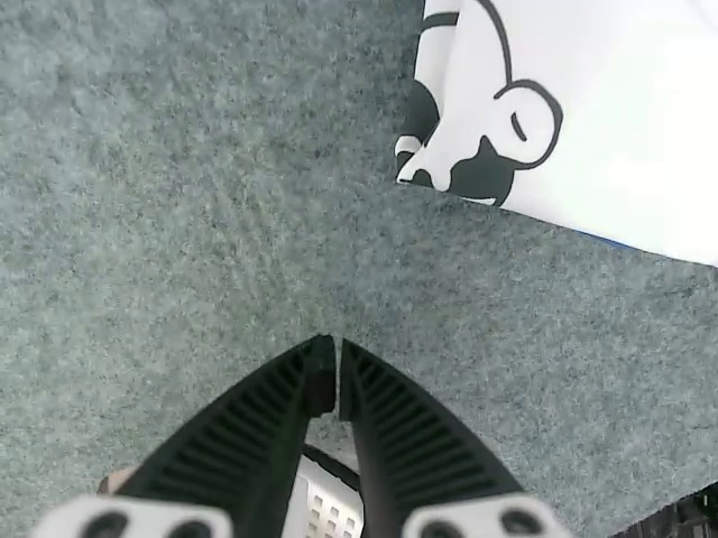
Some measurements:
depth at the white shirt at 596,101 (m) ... 0.161
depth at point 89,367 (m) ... 0.247
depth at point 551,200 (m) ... 0.172
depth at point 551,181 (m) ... 0.168
